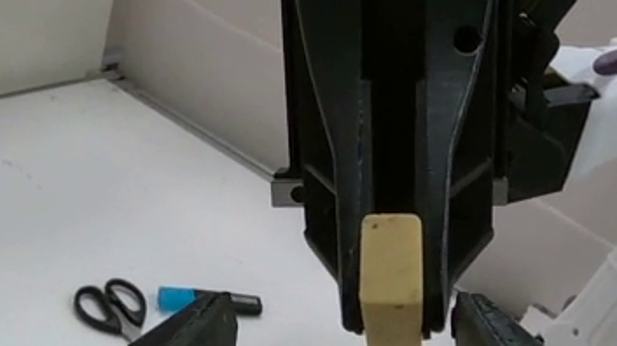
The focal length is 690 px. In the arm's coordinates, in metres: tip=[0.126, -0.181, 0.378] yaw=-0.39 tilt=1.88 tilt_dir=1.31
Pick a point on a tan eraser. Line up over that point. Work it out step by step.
Tan eraser: pixel (390, 290)
Spot straight below the gripper: (343, 304)
Offset right in the picture ≈ 0.005 m
Offset up in the picture ≈ -0.005 m (measured in the arm's xy plane; from this camera angle, the point appears above the landing spot)
Picture right, in the arm's axes = (cos(yaw), sin(yaw)) = (cos(-0.39), sin(-0.39)) = (0.925, -0.380)
Picture up, in the arm's axes = (-sin(yaw), cos(yaw)) = (0.380, 0.925)
Move = offset right · picture right + offset up · picture up = 0.005 · (0.925, -0.380) + (-0.005) · (0.380, 0.925) = (0.003, -0.007) m
Goal = tip + move = (0.126, -0.181) + (0.003, -0.007) = (0.129, -0.188) m
Length of the move = √(0.003² + (-0.007)²) = 0.008 m
Lined up before the move (within 0.02 m)? 0.008 < 0.02, so yes
